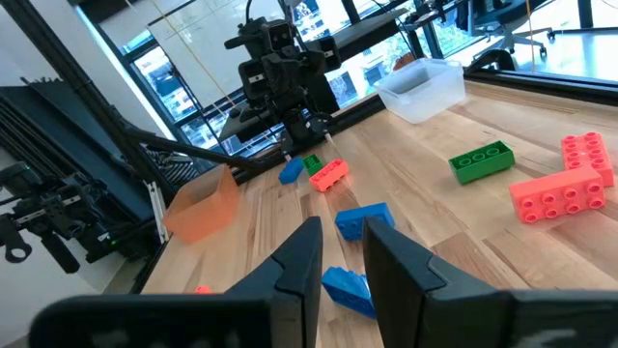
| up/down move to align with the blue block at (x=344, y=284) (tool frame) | Down by 5.5 in. |
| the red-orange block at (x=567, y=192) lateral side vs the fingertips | Right. |
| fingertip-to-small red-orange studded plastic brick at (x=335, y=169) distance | 16.7 in. |
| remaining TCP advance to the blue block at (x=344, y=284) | 5.4 in. |
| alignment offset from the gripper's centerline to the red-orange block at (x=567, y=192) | Right by 8.0 in, down by 2.0 in. |
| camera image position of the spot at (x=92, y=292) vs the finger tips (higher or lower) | Lower. |
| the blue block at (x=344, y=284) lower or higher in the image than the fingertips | Lower. |
